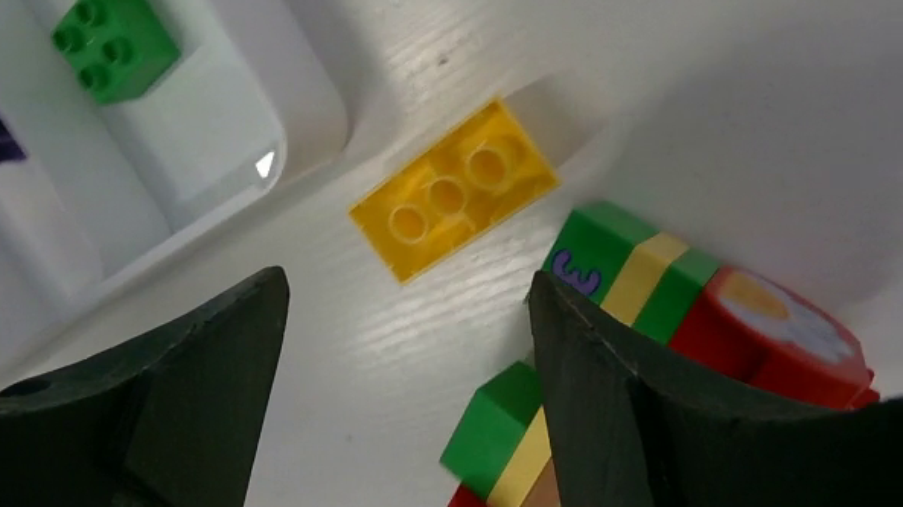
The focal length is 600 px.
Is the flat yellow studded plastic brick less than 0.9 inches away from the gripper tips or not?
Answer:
No
